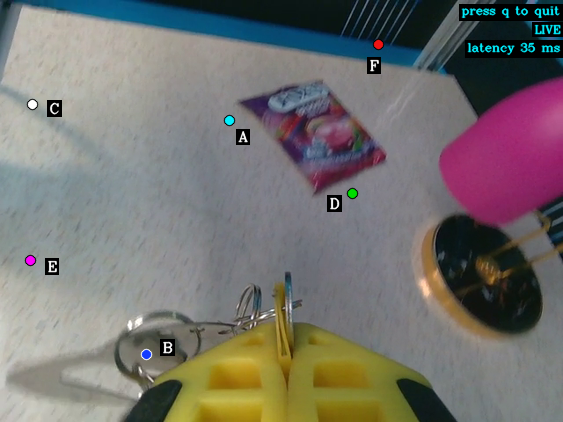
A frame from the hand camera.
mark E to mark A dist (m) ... 0.260
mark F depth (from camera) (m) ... 0.657
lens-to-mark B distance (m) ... 0.276
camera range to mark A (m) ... 0.433
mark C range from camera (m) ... 0.361
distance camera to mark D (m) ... 0.433
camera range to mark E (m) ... 0.286
